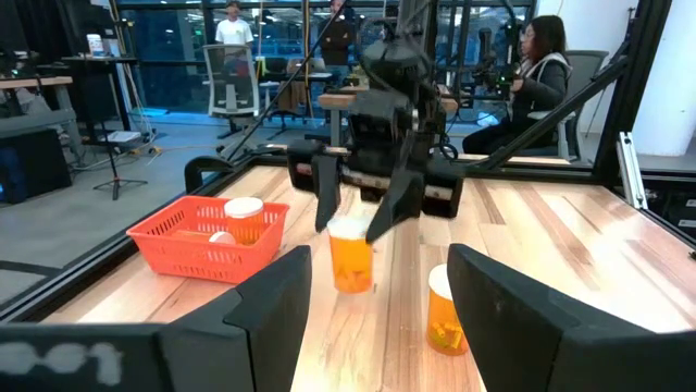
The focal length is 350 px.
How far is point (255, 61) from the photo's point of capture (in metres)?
3.301

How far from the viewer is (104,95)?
11.450 ft

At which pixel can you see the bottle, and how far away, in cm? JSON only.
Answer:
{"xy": [350, 258], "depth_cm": 33.1}

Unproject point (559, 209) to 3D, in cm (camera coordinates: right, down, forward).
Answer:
(34.8, 1.6, 58.4)

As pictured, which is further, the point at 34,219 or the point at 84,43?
the point at 84,43

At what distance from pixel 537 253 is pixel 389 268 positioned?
0.200 m

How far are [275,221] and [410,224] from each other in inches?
8.43

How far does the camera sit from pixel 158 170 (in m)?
3.273

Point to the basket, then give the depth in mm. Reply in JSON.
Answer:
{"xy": [174, 242], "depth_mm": 367}

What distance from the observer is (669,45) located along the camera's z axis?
296.5 cm

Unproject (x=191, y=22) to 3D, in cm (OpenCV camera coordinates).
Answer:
(-176.1, -196.9, 386.8)

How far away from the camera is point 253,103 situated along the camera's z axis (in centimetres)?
339.4

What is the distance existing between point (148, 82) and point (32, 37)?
1110 mm

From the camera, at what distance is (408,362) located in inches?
11.60

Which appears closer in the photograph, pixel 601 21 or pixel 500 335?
pixel 500 335

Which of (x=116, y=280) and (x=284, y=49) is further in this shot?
(x=284, y=49)

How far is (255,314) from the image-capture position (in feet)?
0.212

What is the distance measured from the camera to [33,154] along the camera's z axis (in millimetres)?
2659

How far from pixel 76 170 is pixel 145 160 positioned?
56.7 cm
